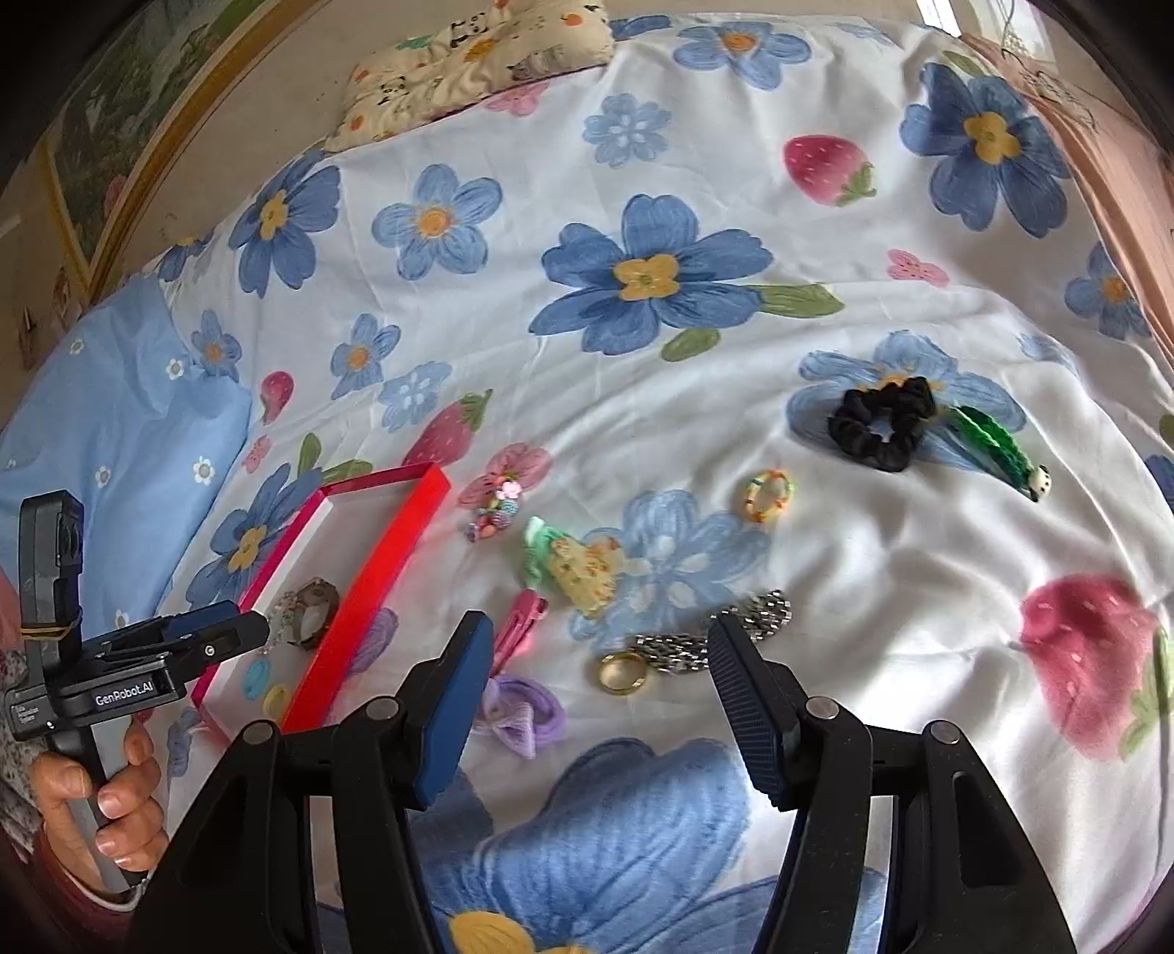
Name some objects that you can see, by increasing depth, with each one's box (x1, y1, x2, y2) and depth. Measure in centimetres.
purple bow hair tie: [472, 675, 566, 760]; 17.5 cm
silver chain bracelet: [630, 589, 792, 674]; 19.6 cm
gold ring: [597, 650, 648, 696]; 21.0 cm
black scrunchie: [828, 377, 936, 473]; 21.1 cm
pink hair clip: [491, 589, 549, 676]; 23.6 cm
colorful beaded hair tie: [743, 469, 793, 522]; 24.0 cm
colorful beaded hair tie: [465, 478, 522, 542]; 30.9 cm
red box: [192, 463, 450, 739]; 38.6 cm

